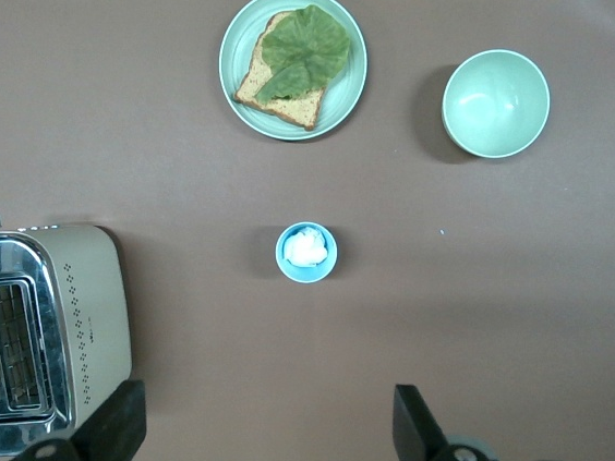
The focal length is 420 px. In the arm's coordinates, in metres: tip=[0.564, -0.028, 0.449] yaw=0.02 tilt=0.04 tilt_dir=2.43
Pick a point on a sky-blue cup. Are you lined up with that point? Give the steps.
Sky-blue cup: at (304, 275)
Spot straight below the gripper: (298, 274)
Gap right in the image ≈ 0.008 m
Gap up in the image ≈ -0.001 m
Image right, in the arm's axes = (cos(yaw), sin(yaw)) = (cos(0.02), sin(0.02)) = (1.000, 0.020)
Image up, in the arm's axes = (-sin(yaw), cos(yaw)) = (-0.020, 1.000)
Move = gap right × image right + gap up × image up = 0.008 × (1.000, 0.020) + (-0.001) × (-0.020, 1.000) = (0.008, -0.001) m
Goal = tip + move = (0.564, -0.028) + (0.008, -0.001) = (0.572, -0.029) m
Length of the move = √(0.008² + (-0.001)²) = 0.008 m
Lined up (within 0.02 m)? 0.008 < 0.02, so yes
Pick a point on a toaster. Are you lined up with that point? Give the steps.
Toaster: at (45, 286)
Spot straight below the gripper: (298, 274)
Gap right in the image ≈ -0.269 m
Gap up in the image ≈ 0.008 m (as if seen from straight overhead; perspective puts the point's pixel below the landing spot)
Image right, in the arm's axes = (cos(yaw), sin(yaw)) = (cos(0.02), sin(0.02)) = (1.000, 0.020)
Image up, in the arm's axes = (-sin(yaw), cos(yaw)) = (-0.020, 1.000)
Move = gap right × image right + gap up × image up = -0.269 × (1.000, 0.020) + 0.008 × (-0.020, 1.000) = (-0.269, 0.003) m
Goal = tip + move = (0.564, -0.028) + (-0.269, 0.003) = (0.295, -0.025) m
Length of the move = √((-0.269)² + 0.003²) = 0.269 m
Lined up (within 0.02 m)? 0.269 ≥ 0.02, so no
